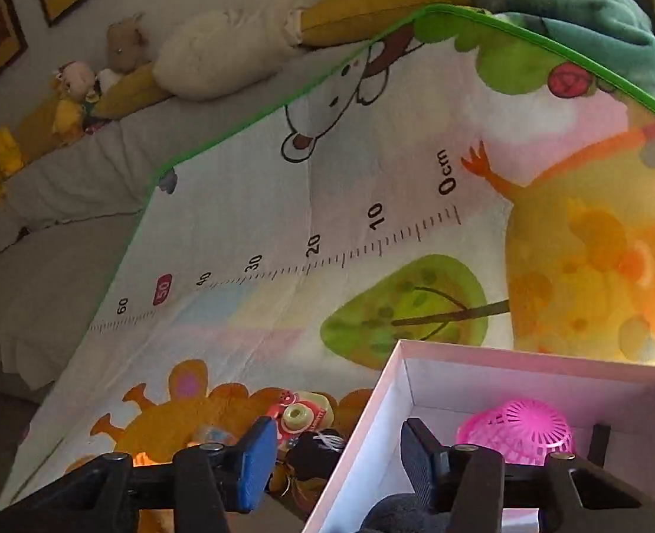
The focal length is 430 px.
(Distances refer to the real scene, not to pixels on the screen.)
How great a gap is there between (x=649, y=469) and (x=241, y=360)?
0.359 metres

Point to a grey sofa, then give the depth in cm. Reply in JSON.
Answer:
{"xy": [53, 230], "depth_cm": 143.7}

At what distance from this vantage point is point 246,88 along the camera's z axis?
1016 mm

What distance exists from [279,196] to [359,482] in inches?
18.42

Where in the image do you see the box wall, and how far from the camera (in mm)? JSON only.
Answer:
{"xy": [360, 425], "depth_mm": 231}

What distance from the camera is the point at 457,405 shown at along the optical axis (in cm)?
28.6

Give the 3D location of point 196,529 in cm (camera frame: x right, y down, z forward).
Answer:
(-2.1, 4.0, 5.7)

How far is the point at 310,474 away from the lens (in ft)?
0.788

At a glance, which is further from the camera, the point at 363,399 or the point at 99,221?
the point at 99,221

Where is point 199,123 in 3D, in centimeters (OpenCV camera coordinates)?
(-34.2, -39.1, 111.4)

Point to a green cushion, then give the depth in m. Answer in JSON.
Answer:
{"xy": [584, 24], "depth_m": 0.394}

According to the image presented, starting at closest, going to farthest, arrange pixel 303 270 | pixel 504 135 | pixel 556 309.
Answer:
pixel 556 309, pixel 504 135, pixel 303 270

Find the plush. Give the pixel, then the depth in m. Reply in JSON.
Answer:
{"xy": [397, 522], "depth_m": 0.171}

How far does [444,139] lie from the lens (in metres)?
0.414

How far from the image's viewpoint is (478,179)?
15.04 inches

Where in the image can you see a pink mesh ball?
[515, 425]

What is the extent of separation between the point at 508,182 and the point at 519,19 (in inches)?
7.90

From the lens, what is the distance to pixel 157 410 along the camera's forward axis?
368mm

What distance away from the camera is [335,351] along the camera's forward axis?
396 mm

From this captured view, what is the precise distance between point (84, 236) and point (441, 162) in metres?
1.200

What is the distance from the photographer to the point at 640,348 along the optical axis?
0.857 feet

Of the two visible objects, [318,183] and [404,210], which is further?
[318,183]
